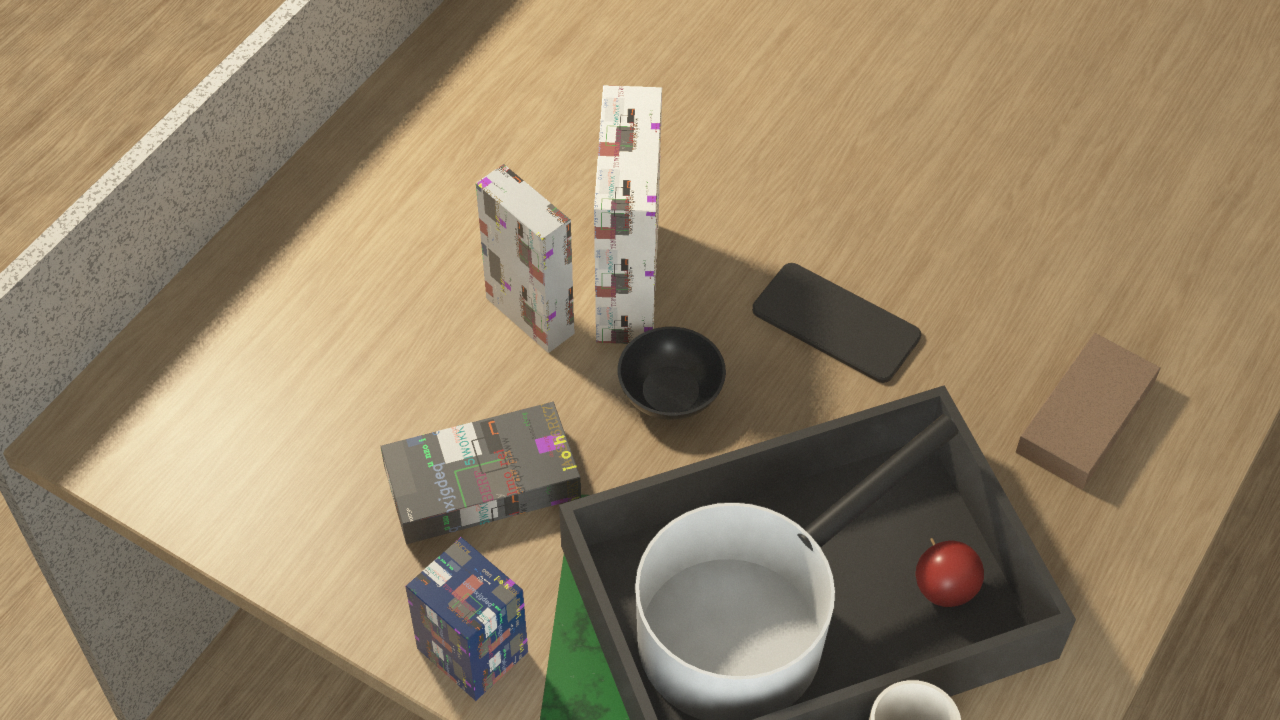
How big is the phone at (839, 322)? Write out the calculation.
Actual size ≈ 15.9 cm
Edges: (768, 284), (905, 358)
Size in pixels = √((905 − 768)² + (358 − 284)²) = 156 px
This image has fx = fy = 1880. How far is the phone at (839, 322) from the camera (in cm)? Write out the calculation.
Distance from the camera = focal length × actual size / size in pixels = 1880 × 15.9 / 156 = 191.6 cm
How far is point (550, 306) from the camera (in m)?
1.81
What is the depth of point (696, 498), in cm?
173.9
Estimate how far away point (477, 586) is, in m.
1.58
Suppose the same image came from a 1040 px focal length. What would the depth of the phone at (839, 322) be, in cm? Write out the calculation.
Distance from the camera = focal length × actual size / size in pixels = 1040 × 15.9 / 156 = 106.0 cm
